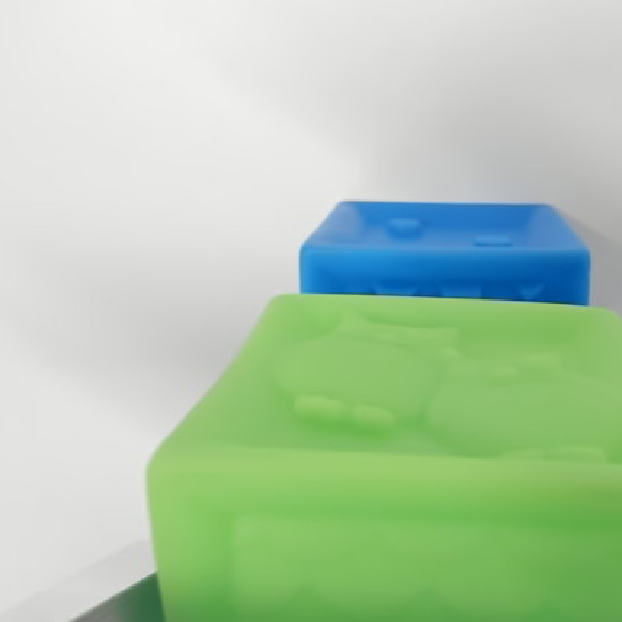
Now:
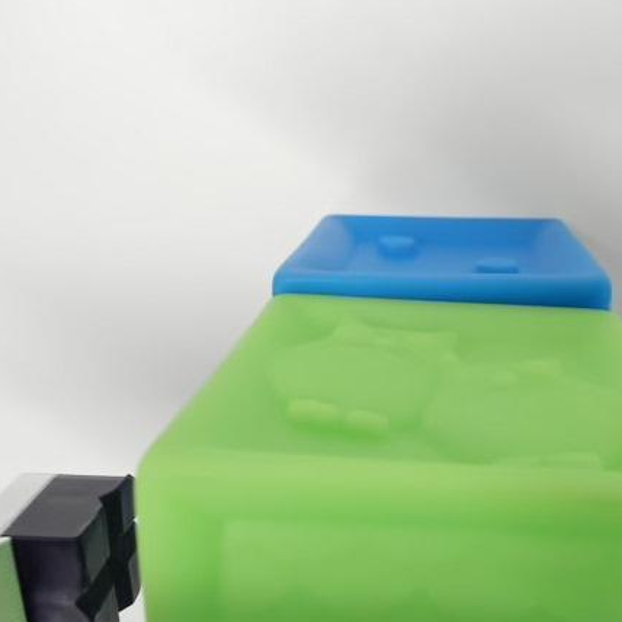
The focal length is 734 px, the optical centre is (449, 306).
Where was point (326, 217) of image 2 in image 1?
[340, 202]
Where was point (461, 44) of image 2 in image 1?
[462, 46]
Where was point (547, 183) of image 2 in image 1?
[539, 171]
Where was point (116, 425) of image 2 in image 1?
[152, 391]
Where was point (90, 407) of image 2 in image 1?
[128, 375]
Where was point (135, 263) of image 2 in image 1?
[170, 245]
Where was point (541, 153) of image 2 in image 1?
[534, 144]
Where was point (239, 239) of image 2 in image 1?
[263, 222]
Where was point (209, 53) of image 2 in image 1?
[237, 55]
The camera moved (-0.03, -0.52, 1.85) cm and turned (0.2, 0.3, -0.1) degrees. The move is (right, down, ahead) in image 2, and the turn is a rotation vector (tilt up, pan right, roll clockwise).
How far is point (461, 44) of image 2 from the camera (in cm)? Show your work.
Same point in image 1: (462, 46)
Lens distortion: small
With the camera's turn undone = (462, 46) rotated by (-0.2, -0.3, 0.1) degrees = (459, 49)
Shift in y = 49 - 44 = 5 px, too small to triangulate
Depth: about 15.4 cm
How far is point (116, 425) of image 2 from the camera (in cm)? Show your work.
Same point in image 1: (152, 391)
Lens distortion: small
With the camera's turn undone = (152, 391) rotated by (-0.2, -0.3, 0.1) degrees = (147, 393)
Shift in y = 393 - 425 = -32 px
Pixels from centre = 393 - 306 = 87 px
Depth = (focal length * move down - pixels from centre * move ahead) / shift = (734 * (-0.52) - 87 * 1.85) / (-32) = (-381.68 - 160.95) / (-32) = -542.63 / (-32) = 17.0 cm
